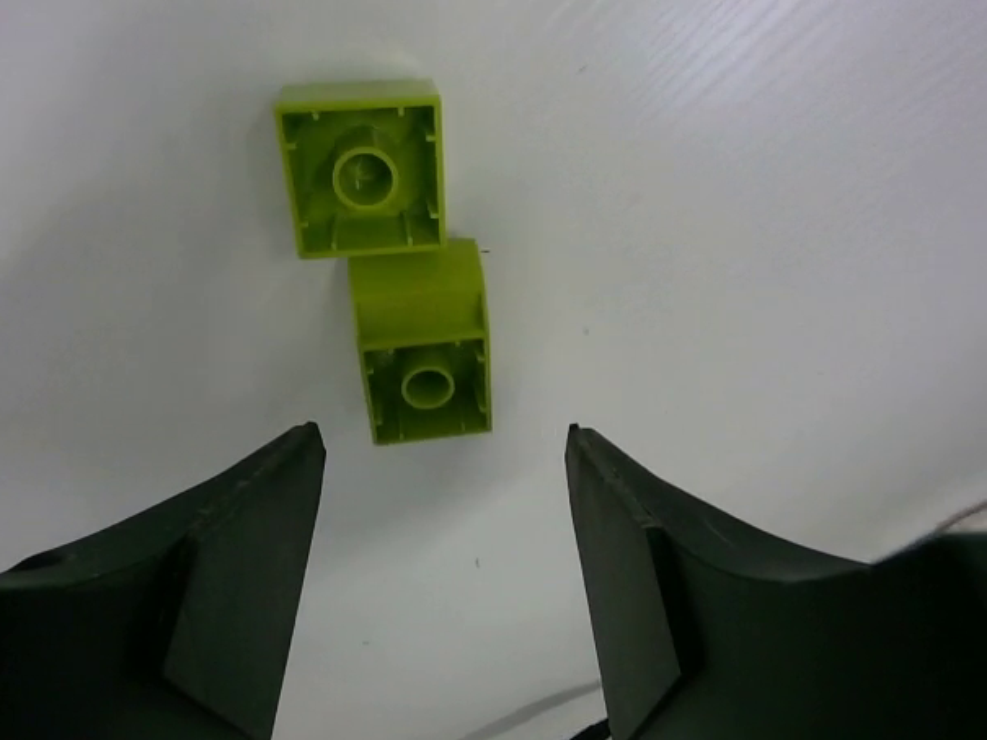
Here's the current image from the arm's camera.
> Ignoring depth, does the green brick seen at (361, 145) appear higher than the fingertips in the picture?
Yes.
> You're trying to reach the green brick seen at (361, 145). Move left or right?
Going by the photo, left.
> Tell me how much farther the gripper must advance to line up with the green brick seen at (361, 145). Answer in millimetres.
Looks like 35 mm.
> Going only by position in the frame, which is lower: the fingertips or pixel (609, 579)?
In the frame, pixel (609, 579) appears lower than the fingertips.
